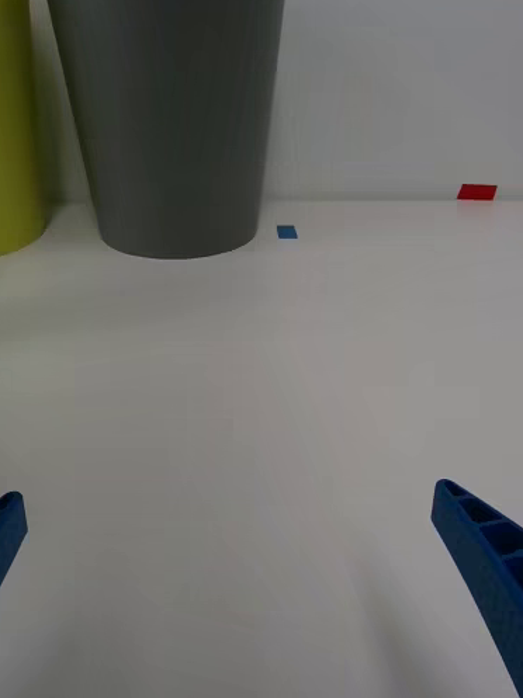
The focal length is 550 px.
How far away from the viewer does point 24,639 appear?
19.3 cm

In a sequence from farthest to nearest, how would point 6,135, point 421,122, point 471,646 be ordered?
point 421,122 > point 6,135 > point 471,646

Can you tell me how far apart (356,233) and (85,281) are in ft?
0.888

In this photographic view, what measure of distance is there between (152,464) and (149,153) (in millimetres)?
270

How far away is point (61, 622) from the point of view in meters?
0.199

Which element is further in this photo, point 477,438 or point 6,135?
point 6,135

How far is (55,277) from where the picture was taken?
45.2 cm

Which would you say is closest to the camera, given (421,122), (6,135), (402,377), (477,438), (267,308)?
(477,438)

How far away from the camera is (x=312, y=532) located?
0.240m

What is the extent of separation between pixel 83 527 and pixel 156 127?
0.311 metres

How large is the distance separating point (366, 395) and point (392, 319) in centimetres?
10.1

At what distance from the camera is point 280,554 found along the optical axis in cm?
23.0

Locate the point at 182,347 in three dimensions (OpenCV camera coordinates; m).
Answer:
(-0.053, -0.001, 0.363)

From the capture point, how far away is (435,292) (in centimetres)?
44.8

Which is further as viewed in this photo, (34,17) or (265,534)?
(34,17)

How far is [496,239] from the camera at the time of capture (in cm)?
55.6

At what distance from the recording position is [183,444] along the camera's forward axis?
0.285m

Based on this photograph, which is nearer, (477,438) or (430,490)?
(430,490)

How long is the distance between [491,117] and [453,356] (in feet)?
1.281

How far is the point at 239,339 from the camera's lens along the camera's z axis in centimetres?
37.5

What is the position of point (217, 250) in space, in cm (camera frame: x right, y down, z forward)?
(-4.1, -9.0, 49.9)

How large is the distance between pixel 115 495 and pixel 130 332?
0.496ft

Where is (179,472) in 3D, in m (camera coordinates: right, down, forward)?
(-0.040, 0.060, 0.267)
